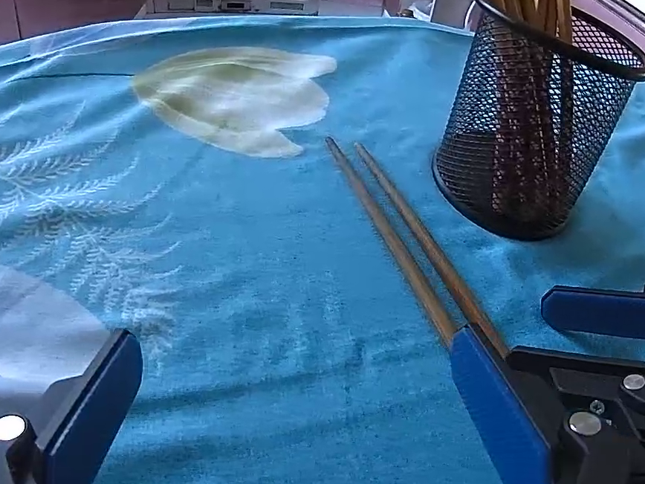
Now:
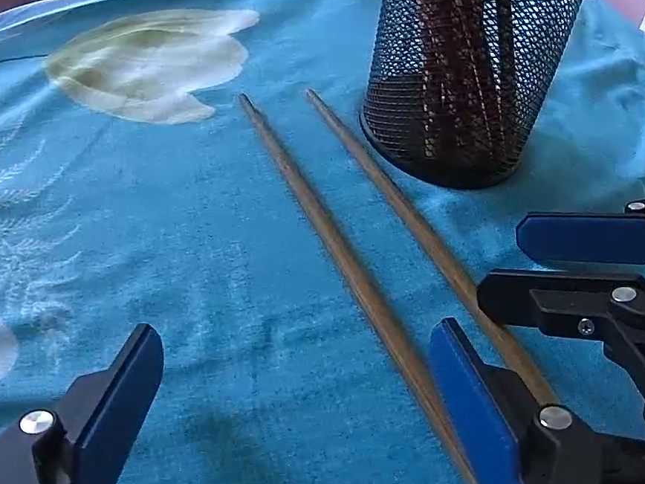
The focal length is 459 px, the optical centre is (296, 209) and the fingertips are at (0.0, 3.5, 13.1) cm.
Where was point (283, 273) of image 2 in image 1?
[371, 301]
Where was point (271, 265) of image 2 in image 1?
[361, 293]
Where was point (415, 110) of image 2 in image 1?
[484, 167]
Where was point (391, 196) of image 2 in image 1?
[461, 242]
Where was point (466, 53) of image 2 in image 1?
[535, 121]
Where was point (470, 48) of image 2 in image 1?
[538, 117]
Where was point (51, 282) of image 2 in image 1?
[152, 292]
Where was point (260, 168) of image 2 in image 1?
[348, 207]
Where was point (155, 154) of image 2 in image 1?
[250, 184]
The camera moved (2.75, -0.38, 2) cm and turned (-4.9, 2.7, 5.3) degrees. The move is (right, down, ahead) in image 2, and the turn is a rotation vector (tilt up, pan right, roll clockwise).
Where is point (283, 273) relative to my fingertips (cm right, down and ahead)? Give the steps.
Match in image 1: (371, 301)
Lens distortion: small
With the camera's turn undone = (371, 301) rotated by (4.9, -2.7, -5.3) degrees = (354, 254)
Shift in x = 354 - 283 = 71 px
Pixels from centre = 354 - 296 = 58 px
Depth = (focal length * move right - pixels from centre * move ahead) / shift = (459 * 2.75 - 58 * 2) / 71 = (1262.25 - 116) / 71 = 1146.25 / 71 = 16.1 cm
Right of the camera = (x - centre x) * depth / focal length = (283 - 296) * 16.1 / 459 = -0.5 cm
Down from the camera = (y - centre y) * depth / focal length = (273 - 209) * 16.1 / 459 = 2.2 cm
From the fingertips = (right, down, depth) - fingertips = (-0.5, 2.2, 16.1) - (0.0, 3.5, 13.1) = (-0.5, -1.3, 3.0) cm
Between the fingers? no
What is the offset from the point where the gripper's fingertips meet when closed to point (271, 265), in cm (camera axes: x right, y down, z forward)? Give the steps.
Match in image 1: (361, 293)
Lens distortion: small
With the camera's turn undone = (361, 293) rotated by (4.9, -2.7, -5.3) degrees = (344, 247)
Shift in x = 344 - 271 = 73 px
Pixels from centre = 344 - 296 = 48 px
Depth = (focal length * move right - pixels from centre * move ahead) / shift = (459 * 2.75 - 48 * 2) / 73 = (1262.25 - 96) / 73 = 1166.25 / 73 = 16.0 cm
Right of the camera = (x - centre x) * depth / focal length = (271 - 296) * 16.0 / 459 = -0.9 cm
Down from the camera = (y - centre y) * depth / focal length = (265 - 209) * 16.0 / 459 = 2.0 cm
From the fingertips = (right, down, depth) - fingertips = (-0.9, 2.0, 16.0) - (0.0, 3.5, 13.1) = (-0.9, -1.5, 2.9) cm
Between the fingers? no
